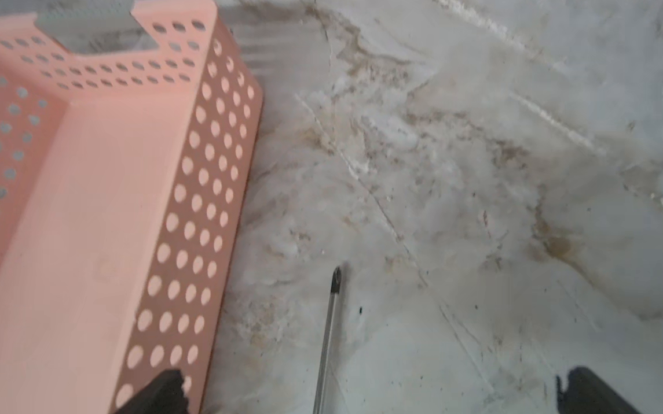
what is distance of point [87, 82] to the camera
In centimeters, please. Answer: 34
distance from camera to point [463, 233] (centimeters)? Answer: 23
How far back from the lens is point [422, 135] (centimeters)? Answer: 26
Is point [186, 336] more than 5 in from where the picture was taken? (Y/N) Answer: Y
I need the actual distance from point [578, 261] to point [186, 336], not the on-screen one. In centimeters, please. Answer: 22
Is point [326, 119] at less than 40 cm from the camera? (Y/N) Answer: Y
